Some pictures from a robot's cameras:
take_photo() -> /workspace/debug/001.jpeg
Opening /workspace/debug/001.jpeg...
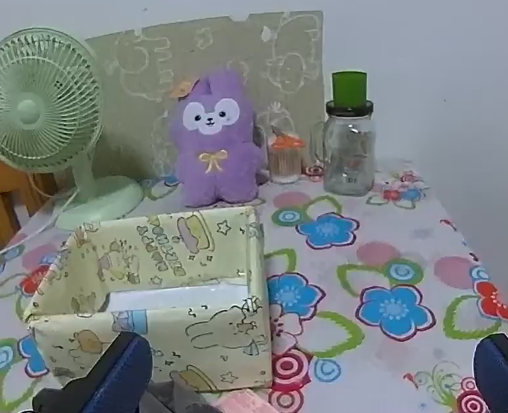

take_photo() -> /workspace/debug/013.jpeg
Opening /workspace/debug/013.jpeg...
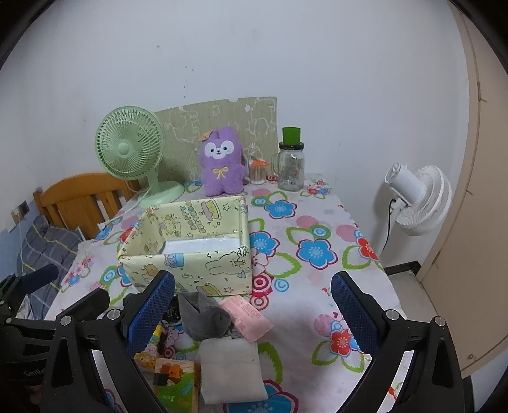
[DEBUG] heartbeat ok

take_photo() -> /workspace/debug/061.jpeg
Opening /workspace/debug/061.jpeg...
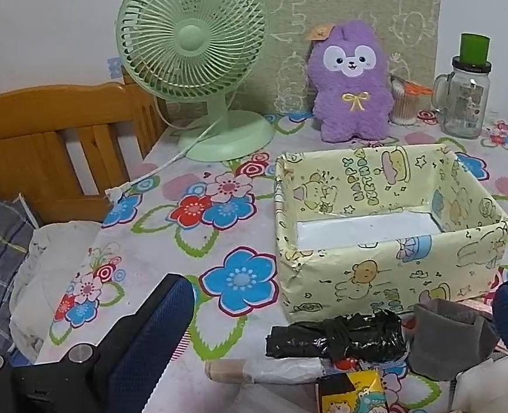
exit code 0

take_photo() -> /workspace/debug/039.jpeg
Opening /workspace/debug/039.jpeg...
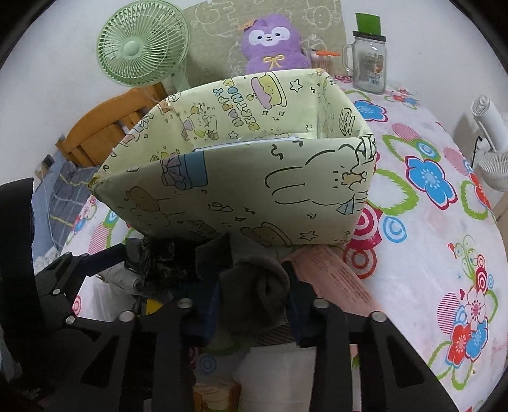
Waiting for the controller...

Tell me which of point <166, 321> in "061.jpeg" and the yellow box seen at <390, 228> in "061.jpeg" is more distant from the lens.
the yellow box seen at <390, 228> in "061.jpeg"
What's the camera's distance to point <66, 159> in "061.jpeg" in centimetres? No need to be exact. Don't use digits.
eighty-three centimetres
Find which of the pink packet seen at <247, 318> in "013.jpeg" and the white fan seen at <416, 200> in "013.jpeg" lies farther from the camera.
the white fan
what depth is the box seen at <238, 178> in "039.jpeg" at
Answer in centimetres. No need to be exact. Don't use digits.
nine centimetres
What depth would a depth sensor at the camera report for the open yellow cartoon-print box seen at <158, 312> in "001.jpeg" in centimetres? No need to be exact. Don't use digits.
twenty-seven centimetres
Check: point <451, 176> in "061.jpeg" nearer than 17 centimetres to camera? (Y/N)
N
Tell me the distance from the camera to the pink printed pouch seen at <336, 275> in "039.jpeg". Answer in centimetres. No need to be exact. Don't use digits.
thirteen centimetres
